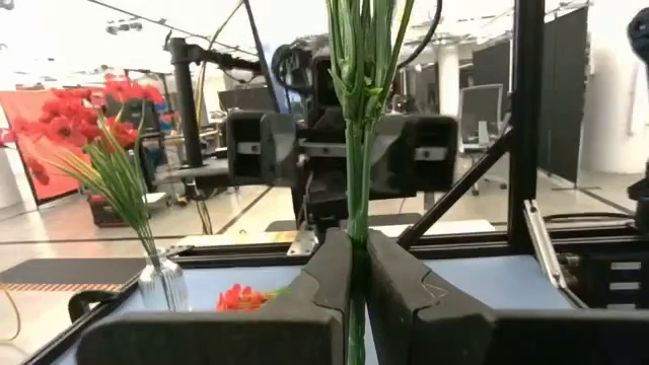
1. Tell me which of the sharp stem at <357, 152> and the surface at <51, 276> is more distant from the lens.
Of the sharp stem at <357, 152> and the surface at <51, 276>, the one sitting further away is the surface at <51, 276>.
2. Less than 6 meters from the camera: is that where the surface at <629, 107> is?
Yes.
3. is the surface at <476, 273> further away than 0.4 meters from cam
Yes.
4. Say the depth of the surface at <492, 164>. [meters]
The estimated depth of the surface at <492, 164> from the camera is 0.57 meters.
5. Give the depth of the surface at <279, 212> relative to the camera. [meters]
From the viewpoint of this photo, the surface at <279, 212> is 3.41 meters away.
